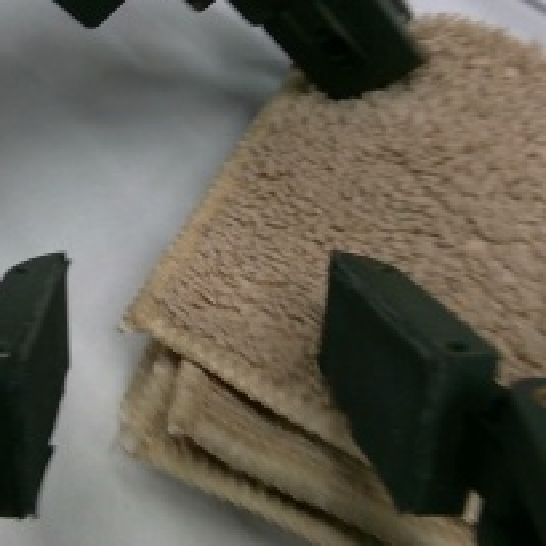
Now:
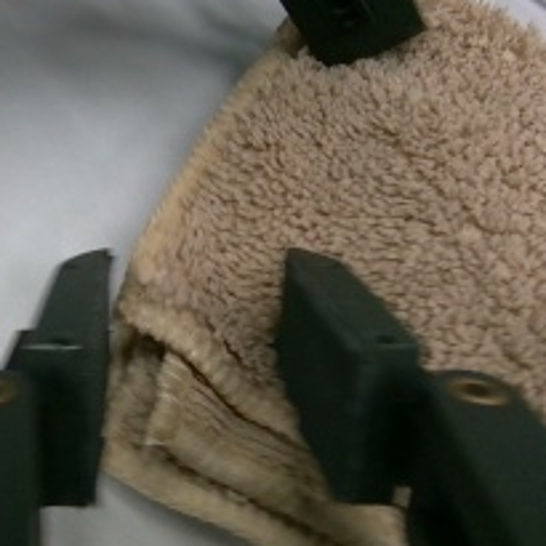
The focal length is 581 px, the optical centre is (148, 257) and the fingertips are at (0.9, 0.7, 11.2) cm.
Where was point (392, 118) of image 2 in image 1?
[398, 140]
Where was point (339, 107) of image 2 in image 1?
[348, 134]
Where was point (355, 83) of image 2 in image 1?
[363, 111]
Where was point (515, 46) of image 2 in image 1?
[518, 62]
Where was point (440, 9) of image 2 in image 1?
[442, 34]
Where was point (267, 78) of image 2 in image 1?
[279, 114]
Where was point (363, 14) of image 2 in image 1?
[357, 59]
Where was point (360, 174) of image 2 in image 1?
[371, 192]
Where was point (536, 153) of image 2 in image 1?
[539, 164]
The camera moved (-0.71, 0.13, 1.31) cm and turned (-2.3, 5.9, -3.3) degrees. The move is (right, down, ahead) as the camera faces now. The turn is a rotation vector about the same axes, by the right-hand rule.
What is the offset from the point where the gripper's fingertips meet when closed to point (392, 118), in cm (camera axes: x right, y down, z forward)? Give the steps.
Match in image 1: (398, 140)
Lens distortion: small
Without the rotation = (398, 140) rotated by (2.3, -5.9, 3.3) degrees = (338, 133)
Parallax in x = 338 - 392 = -54 px
Pixels from centre = 338 - 148 = 190 px
Depth = (focal length * move right - pixels from centre * move ahead) / parallax = (581 * (-0.71) - 190 * 1.31) / (-54) = (-412.51 - 248.9) / (-54) = -661.41 / (-54) = 12.2 cm
Right of the camera = (x - centre x) * depth / focal length = (392 - 148) * 12.2 / 581 = 5.1 cm
Down from the camera = (y - centre y) * depth / focal length = (118 - 257) * 12.2 / 581 = -2.9 cm
Offset = (right, down, depth) - fingertips = (5.1, -2.9, 12.2) - (0.9, 0.7, 11.2) = (4.2, -3.6, 1.0) cm
Between the fingers? no
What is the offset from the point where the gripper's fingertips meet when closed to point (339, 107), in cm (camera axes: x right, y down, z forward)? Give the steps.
Match in image 1: (348, 134)
Lens distortion: small
Without the rotation = (348, 134) rotated by (2.3, -5.9, 3.3) degrees = (292, 123)
Parallax in x = 292 - 339 = -47 px
Pixels from centre = 292 - 148 = 144 px
Depth = (focal length * move right - pixels from centre * move ahead) / parallax = (581 * (-0.71) - 144 * 1.31) / (-47) = (-412.51 - 188.64) / (-47) = -601.15 / (-47) = 12.8 cm
Right of the camera = (x - centre x) * depth / focal length = (339 - 148) * 12.8 / 581 = 4.2 cm
Down from the camera = (y - centre y) * depth / focal length = (107 - 257) * 12.8 / 581 = -3.3 cm
Offset = (right, down, depth) - fingertips = (4.2, -3.3, 12.8) - (0.9, 0.7, 11.2) = (3.3, -4.0, 1.6) cm
Between the fingers? no
